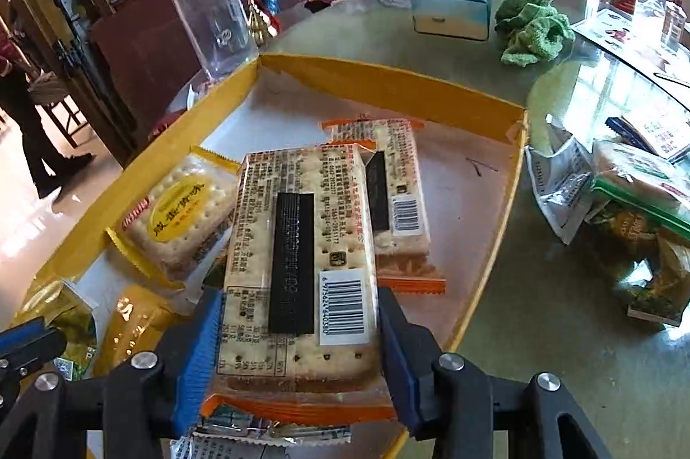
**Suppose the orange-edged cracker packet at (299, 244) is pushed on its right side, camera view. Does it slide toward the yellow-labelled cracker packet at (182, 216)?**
yes

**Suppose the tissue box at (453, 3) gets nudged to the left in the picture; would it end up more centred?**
yes

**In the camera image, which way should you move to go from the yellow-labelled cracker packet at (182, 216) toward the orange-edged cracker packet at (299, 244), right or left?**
right

